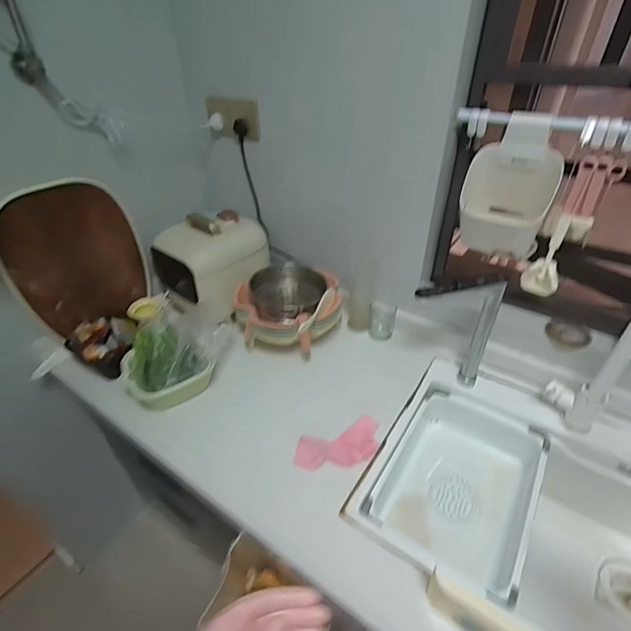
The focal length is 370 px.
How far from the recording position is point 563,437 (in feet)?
2.60

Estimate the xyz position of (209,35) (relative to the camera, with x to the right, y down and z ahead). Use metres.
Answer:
(-0.289, -0.763, 1.020)

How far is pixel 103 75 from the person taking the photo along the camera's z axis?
31.32 inches

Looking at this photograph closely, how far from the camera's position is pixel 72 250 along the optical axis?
0.88m

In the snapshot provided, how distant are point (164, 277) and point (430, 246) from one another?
0.72m

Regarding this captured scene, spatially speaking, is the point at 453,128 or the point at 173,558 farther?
the point at 173,558

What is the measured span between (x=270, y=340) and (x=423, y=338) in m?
0.39

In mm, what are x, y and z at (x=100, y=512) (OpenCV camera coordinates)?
(-789, 724, 1375)

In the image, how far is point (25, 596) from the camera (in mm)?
1261

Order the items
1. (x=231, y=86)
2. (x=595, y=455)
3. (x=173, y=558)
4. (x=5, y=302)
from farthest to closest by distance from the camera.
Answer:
1. (x=173, y=558)
2. (x=231, y=86)
3. (x=5, y=302)
4. (x=595, y=455)

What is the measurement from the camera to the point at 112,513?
1.40m

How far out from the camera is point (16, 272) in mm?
814

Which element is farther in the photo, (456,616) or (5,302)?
(5,302)

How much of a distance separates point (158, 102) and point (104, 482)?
125.9cm

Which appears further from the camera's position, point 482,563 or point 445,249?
point 445,249

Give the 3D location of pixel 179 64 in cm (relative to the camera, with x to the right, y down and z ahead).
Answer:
(-34.1, -63.1, 94.1)

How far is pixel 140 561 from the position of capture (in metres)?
1.49

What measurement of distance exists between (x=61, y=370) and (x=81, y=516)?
2.380ft

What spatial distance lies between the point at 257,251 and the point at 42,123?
59.9cm

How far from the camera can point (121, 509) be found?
55.72 inches

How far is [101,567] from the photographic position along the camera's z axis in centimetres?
140.3

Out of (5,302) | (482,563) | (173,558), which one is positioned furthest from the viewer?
(173,558)

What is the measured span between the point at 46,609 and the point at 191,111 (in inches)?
67.42
